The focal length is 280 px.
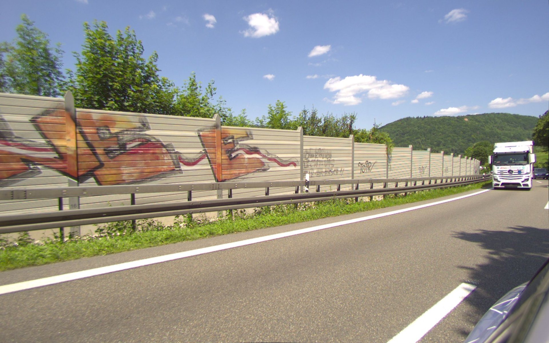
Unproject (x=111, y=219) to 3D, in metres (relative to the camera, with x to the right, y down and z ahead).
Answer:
(-3.31, 1.03, 5.88)

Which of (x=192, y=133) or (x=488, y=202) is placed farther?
(x=488, y=202)

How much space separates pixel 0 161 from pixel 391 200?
1332cm

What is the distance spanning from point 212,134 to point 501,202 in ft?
46.0

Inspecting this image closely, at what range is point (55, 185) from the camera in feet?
21.6

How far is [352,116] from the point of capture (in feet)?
58.1

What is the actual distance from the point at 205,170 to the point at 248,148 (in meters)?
1.82

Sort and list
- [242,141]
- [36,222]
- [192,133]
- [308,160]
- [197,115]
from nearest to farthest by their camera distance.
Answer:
[36,222], [192,133], [242,141], [197,115], [308,160]

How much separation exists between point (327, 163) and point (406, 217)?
471 centimetres

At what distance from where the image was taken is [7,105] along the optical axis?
237 inches

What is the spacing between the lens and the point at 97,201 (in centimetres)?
714

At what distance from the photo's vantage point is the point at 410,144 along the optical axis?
20.1 meters

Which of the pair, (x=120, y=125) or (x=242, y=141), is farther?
(x=242, y=141)

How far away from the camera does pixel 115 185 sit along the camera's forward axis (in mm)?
7412

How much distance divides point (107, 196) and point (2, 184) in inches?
77.8

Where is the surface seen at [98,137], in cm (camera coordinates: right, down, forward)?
(-431, -74, 711)

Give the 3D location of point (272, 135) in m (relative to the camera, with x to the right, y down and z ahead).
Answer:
(0.06, -1.22, 10.90)

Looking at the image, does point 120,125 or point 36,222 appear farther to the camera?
point 120,125

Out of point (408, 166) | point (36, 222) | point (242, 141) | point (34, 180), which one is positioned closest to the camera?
point (36, 222)

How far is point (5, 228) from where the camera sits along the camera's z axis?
4.83 m

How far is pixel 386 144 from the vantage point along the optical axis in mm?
17159

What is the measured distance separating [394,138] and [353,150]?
4.17 metres

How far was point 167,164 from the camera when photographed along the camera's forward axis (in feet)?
27.1
